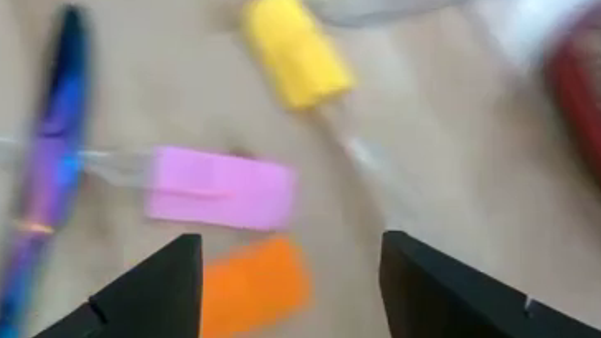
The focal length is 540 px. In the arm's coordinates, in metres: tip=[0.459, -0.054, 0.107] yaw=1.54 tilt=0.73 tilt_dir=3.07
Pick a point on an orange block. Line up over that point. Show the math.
Orange block: at (258, 281)
Where the gripper would land: (267, 323)
Error right in the picture ≈ -0.005 m
Error up in the picture ≈ 0.017 m
Picture right, in the arm's axes = (cos(yaw), sin(yaw)) = (cos(1.54), sin(1.54)) = (0.031, 1.000)
Picture up, in the arm's axes = (-sin(yaw), cos(yaw)) = (-1.000, 0.031)
Move = error right × picture right + error up × picture up = -0.005 × (0.031, 1.000) + 0.017 × (-1.000, 0.031) = (-0.017, -0.004) m
New position = tip + move = (0.459, -0.054) + (-0.017, -0.004) = (0.442, -0.058) m
Distance to move = √((-0.017)² + (-0.004)²) = 0.017 m
Already lined up (within 0.02 m)? 0.017 < 0.02, so yes
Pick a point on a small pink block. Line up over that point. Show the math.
Small pink block: at (210, 188)
Where the gripper would land: (267, 323)
Error right in the picture ≈ -0.026 m
Error up in the picture ≈ 0.056 m
Picture right, in the arm's axes = (cos(yaw), sin(yaw)) = (cos(1.54), sin(1.54)) = (0.031, 1.000)
Picture up, in the arm's axes = (-sin(yaw), cos(yaw)) = (-1.000, 0.031)
Move = error right × picture right + error up × picture up = -0.026 × (0.031, 1.000) + 0.056 × (-1.000, 0.031) = (-0.057, -0.024) m
New position = tip + move = (0.459, -0.054) + (-0.057, -0.024) = (0.402, -0.078) m
Distance to move = √((-0.057)² + (-0.024)²) = 0.062 m
Already lined up (within 0.02 m)? 0.062 ≥ 0.02, so no
